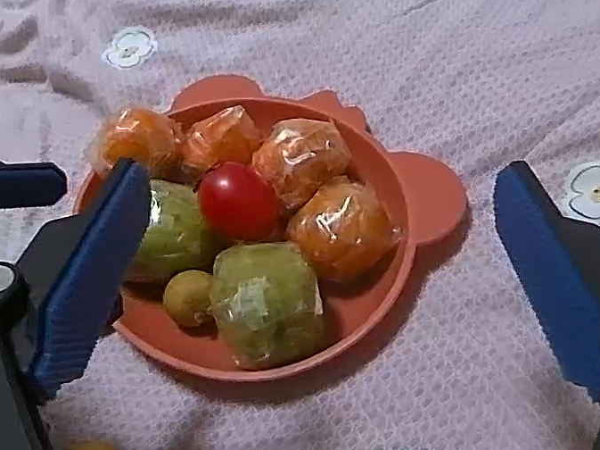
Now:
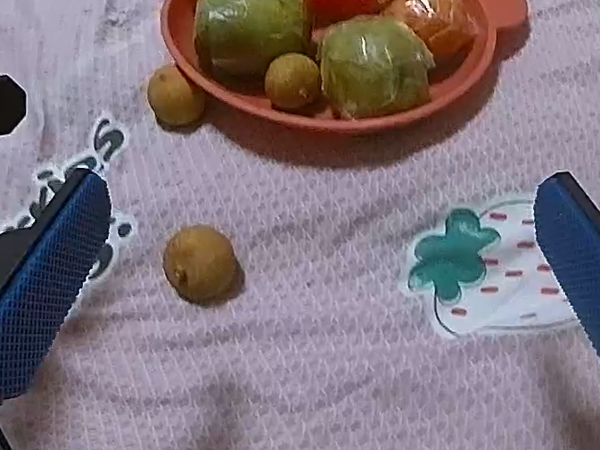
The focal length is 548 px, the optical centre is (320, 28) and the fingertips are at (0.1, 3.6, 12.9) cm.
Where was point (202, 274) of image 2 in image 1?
out of view
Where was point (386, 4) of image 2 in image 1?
[295, 210]
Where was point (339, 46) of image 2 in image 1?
[218, 291]
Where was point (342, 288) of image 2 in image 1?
out of view
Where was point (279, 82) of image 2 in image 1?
[174, 305]
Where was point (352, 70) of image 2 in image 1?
[226, 324]
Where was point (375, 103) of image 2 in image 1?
[253, 358]
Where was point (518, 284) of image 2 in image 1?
out of view
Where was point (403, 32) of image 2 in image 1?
[292, 270]
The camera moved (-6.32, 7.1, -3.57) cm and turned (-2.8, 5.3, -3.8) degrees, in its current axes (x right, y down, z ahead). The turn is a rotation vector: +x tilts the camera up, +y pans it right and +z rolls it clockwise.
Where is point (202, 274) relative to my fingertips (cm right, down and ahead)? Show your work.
Same point in image 1: out of view, so can't triangulate
Estimated depth ≈ 17.0 cm
Right of the camera ≈ -4.0 cm
Down from the camera ≈ 8.4 cm
Offset = (right, down, depth) - fingertips = (-4.0, 8.4, 17.0) - (0.1, 3.6, 12.9) = (-4.1, 4.8, 4.1) cm
Between the fingers? no
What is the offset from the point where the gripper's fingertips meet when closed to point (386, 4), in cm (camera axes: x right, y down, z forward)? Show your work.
Same point in image 1: (295, 210)
Lens distortion: small
Without the rotation = (295, 210) rotated by (2.8, -5.3, 3.8) degrees = (234, 179)
Parallax in y = 179 - 4 = 175 px
Pixels from centre = 179 - 28 = 151 px
Depth = (focal length * move down - pixels from centre * move ahead) / parallax = (548 * 7.1 - 151 * (-3.57)) / 175 = (3890.8 - (-539.07)) / 175 = 4429.87 / 175 = 25.3 cm
Right of the camera = (x - centre x) * depth / focal length = (386 - 320) * 25.3 / 548 = 3.0 cm
Down from the camera = (y - centre y) * depth / focal length = (4 - 28) * 25.3 / 548 = -1.1 cm
Offset = (right, down, depth) - fingertips = (3.0, -1.1, 25.3) - (0.1, 3.6, 12.9) = (2.9, -4.7, 12.4) cm
Between the fingers? no
